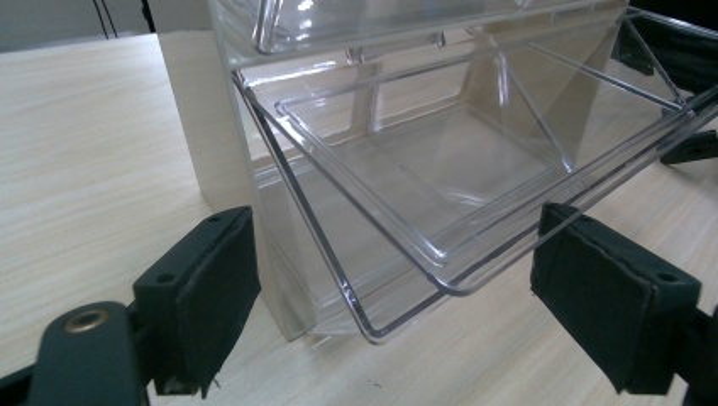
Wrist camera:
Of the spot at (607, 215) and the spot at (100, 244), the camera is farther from the spot at (607, 215).
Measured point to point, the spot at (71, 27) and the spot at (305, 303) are 152 cm apart.
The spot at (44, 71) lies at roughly 32 cm from the camera.
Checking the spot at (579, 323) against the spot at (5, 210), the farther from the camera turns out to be the spot at (5, 210).
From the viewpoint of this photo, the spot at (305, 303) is 18 cm away.
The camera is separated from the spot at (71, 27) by 121 cm.
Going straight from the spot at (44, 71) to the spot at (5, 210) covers 18 cm.
